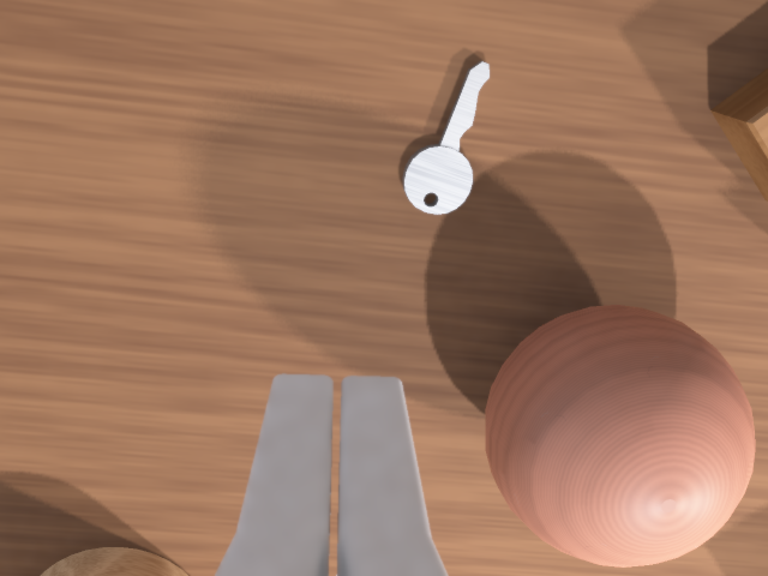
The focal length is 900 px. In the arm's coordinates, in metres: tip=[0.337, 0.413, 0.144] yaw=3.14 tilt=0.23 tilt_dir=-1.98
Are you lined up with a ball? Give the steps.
Ball: at (619, 436)
Spot straight below the gripper: (297, 202)
Error right in the picture ~ 0.071 m
Error up in the picture ~ -0.039 m
Picture right, in the arm's axes = (cos(yaw), sin(yaw)) = (cos(3.14), sin(3.14)) = (-1.000, 0.002)
Picture up, in the arm's axes = (-sin(yaw), cos(yaw)) = (-0.002, -1.000)
Move = error right * picture right + error up * picture up = 0.071 * (-1.000, 0.002) + (-0.039) * (-0.002, -1.000) = (-0.071, 0.039) m
Target = tip + move = (0.337, 0.413) + (-0.071, 0.039) = (0.266, 0.452) m
Length of the move = sqrt((-0.071)**2 + 0.039**2) = 0.081 m
Lined up (within 0.02 m)? 0.081 >= 0.02, so no
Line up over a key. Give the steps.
Key: at (445, 156)
Spot straight below the gripper: (297, 202)
Error right in the picture ~ 0.039 m
Error up in the picture ~ 0.013 m
Picture right, in the arm's axes = (cos(yaw), sin(yaw)) = (cos(3.14), sin(3.14)) = (-1.000, 0.002)
Picture up, in the arm's axes = (-sin(yaw), cos(yaw)) = (-0.002, -1.000)
Move = error right * picture right + error up * picture up = 0.039 * (-1.000, 0.002) + 0.013 * (-0.002, -1.000) = (-0.039, -0.013) m
Target = tip + move = (0.337, 0.413) + (-0.039, -0.013) = (0.298, 0.400) m
Length of the move = sqrt((-0.039)**2 + (-0.013)**2) = 0.041 m
Lined up already (within 0.02 m)? 0.041 >= 0.02, so no
